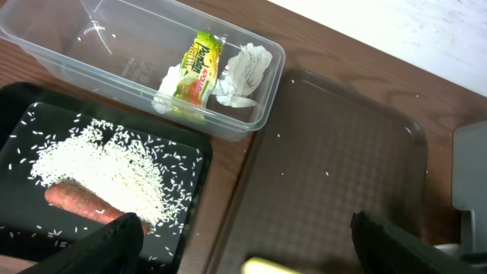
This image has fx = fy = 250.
Q1. Across and up/down, how far is the black tray at (23, 246) from where the TCP is pointing?
1: 26.1 centimeters to the left; 17.0 centimeters down
2: 26.1 centimeters to the right; 17.0 centimeters down
3: 26.1 centimeters to the right; 17.0 centimeters up
4: 26.1 centimeters to the left; 17.0 centimeters up
A1. 1

Q2. Where does the dark brown serving tray at (337, 162) sit laterally compared with the fingertips?
1: 15.2 centimeters to the right
2: 15.2 centimeters to the left
A2. 1

Q3. Is the black tray at (23, 246) still farther away than 30 centimeters along the line the tool tip is pointing?
1: Yes
2: No
A3. 2

